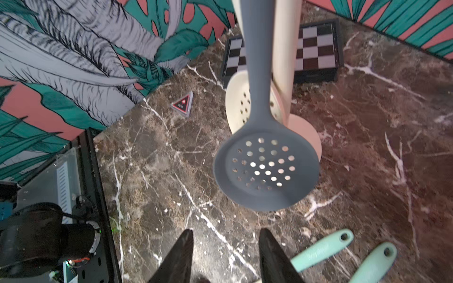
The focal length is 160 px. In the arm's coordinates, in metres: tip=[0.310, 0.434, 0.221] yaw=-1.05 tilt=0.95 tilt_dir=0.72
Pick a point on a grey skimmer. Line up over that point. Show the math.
Grey skimmer: pixel (265, 169)
Spot straight below the gripper: (256, 232)
Offset right in the picture: about 0.027 m
Offset up in the picture: about 0.051 m
Picture right, in the arm's axes = (cos(yaw), sin(yaw)) = (cos(-1.05), sin(-1.05)) = (0.498, -0.867)
Picture up, in the arm's axes = (-sin(yaw), cos(yaw)) = (0.867, 0.498)
Move = offset right * picture right + offset up * picture up = 0.027 * (0.498, -0.867) + 0.051 * (0.867, 0.498) = (0.058, 0.002) m
New position = tip + move = (0.310, 0.434) + (0.058, 0.002) = (0.368, 0.436) m
Distance to move = sqrt(0.058^2 + 0.002^2) = 0.058 m
Lined up already (within 0.02 m)? 0.058 >= 0.02, so no
